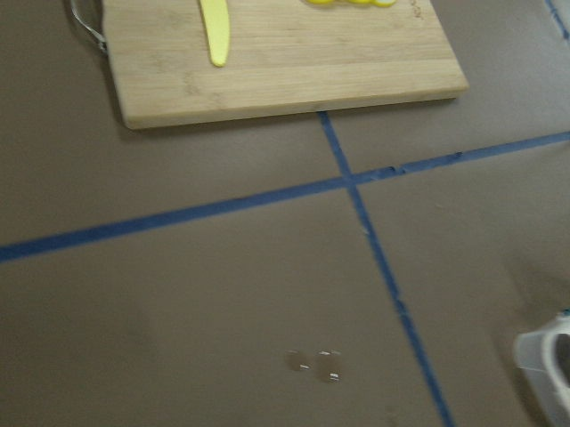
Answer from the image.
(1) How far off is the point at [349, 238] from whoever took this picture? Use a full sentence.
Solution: Along the camera's viewing axis, the point at [349, 238] is 33.8 centimetres out.
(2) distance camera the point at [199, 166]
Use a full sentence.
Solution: By my estimate, the point at [199, 166] is 31.7 centimetres from the camera.
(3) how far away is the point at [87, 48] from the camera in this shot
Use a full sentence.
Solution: The distance between the lens and the point at [87, 48] is 31.6 centimetres.
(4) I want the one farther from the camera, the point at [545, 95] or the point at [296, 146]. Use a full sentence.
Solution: Of the point at [545, 95] and the point at [296, 146], the more distant from the viewpoint is the point at [545, 95].
